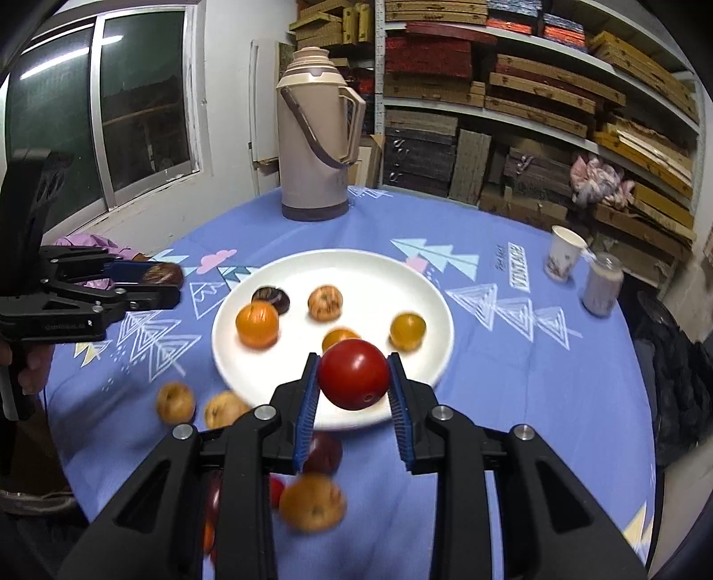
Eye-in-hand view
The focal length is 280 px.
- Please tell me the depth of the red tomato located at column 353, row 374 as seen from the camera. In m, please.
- 0.100 m
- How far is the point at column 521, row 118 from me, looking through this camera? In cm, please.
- 89.7 cm
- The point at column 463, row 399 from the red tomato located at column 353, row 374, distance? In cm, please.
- 18.9 cm
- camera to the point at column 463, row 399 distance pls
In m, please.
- 0.237 m
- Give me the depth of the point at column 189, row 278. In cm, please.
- 39.7 cm
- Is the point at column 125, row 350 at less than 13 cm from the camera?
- no
